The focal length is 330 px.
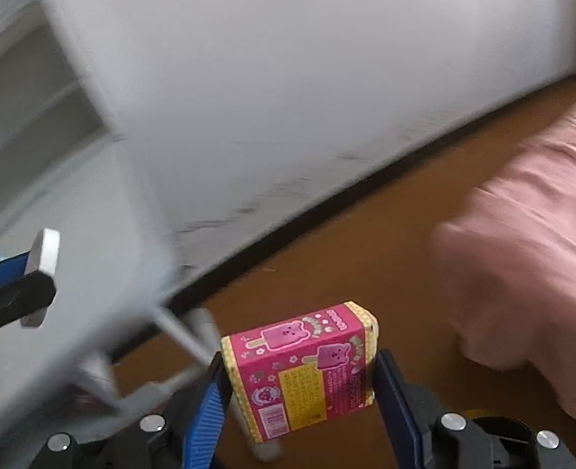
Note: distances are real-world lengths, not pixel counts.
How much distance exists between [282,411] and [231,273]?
0.960m

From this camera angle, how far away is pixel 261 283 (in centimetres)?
102.7

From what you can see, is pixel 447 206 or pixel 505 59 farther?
pixel 505 59

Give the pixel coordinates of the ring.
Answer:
[47,254]

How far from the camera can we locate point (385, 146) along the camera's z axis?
1.106 metres

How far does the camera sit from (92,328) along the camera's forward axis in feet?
0.629

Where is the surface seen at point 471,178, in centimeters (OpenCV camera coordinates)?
(68.7, -23.2, 111.0)

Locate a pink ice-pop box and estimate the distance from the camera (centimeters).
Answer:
[302, 368], 9.9 centimeters

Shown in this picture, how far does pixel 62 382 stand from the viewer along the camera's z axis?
180 mm

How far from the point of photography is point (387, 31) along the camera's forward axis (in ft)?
2.799

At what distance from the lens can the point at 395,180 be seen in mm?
1198

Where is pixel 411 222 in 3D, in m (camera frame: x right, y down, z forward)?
(0.403, -0.045, 1.033)

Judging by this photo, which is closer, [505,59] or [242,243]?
[242,243]

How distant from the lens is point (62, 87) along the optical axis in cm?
51.1

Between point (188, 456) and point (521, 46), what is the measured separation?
190.7 centimetres

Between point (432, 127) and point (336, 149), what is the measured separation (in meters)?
0.460

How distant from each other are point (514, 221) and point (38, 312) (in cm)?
53.7

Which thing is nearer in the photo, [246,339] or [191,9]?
[246,339]

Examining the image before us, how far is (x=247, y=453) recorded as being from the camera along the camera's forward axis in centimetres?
66.4
